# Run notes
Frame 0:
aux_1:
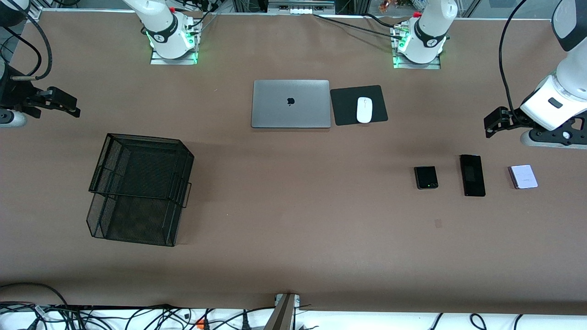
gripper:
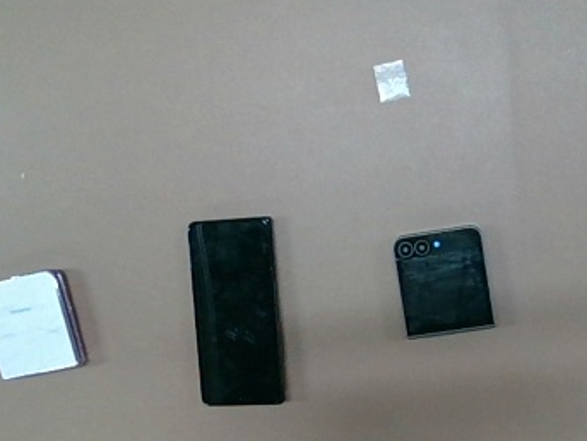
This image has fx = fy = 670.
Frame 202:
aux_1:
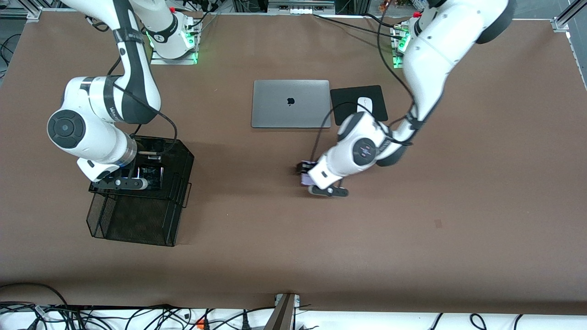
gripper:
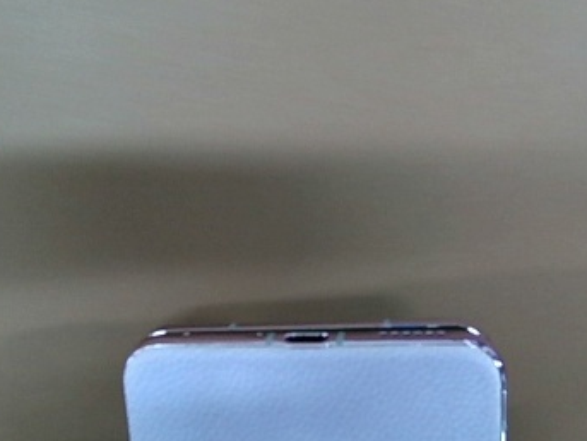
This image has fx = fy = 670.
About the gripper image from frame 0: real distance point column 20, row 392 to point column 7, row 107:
10 inches
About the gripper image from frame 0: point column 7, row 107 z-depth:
23 inches
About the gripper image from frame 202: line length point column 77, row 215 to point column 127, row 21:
2 inches
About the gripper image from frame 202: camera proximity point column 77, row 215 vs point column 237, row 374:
point column 237, row 374
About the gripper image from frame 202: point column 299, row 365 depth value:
5 inches
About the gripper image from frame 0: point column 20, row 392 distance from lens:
24 inches
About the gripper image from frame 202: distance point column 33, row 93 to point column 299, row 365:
3 inches
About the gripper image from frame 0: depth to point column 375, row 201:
21 inches
